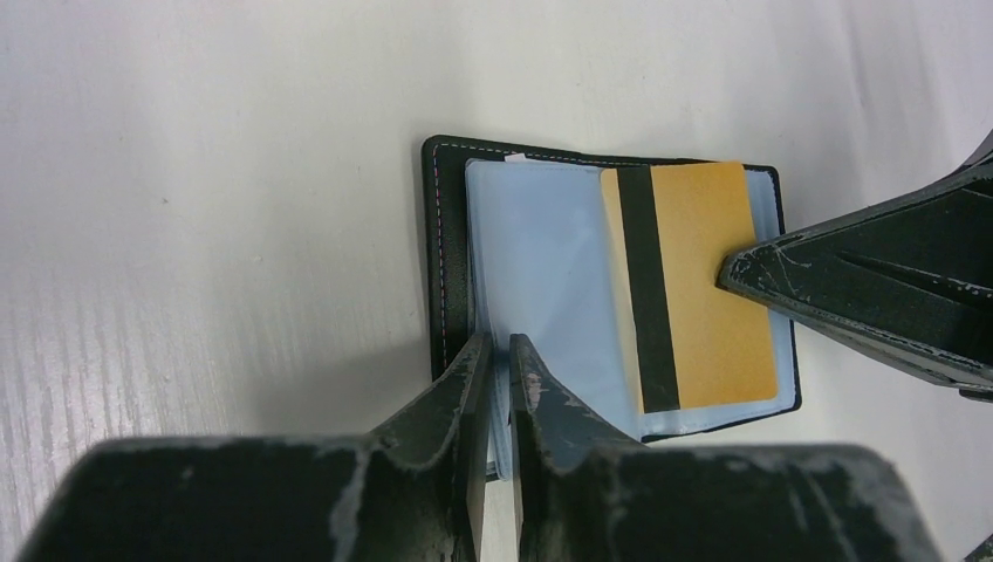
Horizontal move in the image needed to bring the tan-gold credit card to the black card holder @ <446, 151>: left.
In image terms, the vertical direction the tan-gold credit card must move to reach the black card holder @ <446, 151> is up.
